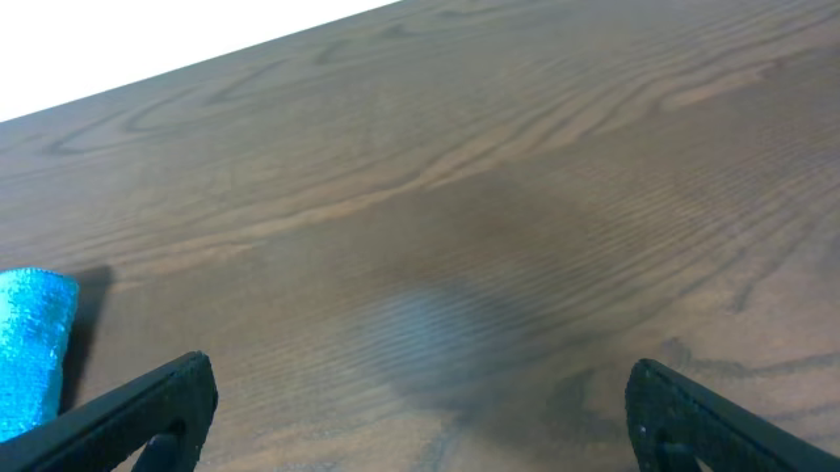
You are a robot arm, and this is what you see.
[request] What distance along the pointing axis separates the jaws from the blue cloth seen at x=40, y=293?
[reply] 17.8 centimeters
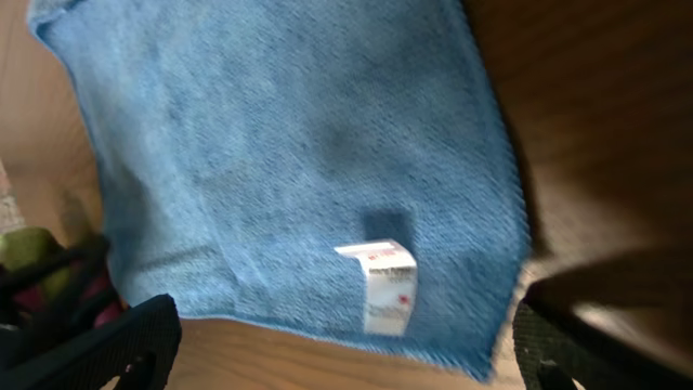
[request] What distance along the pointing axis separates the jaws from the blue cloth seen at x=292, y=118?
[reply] 5.7 centimeters
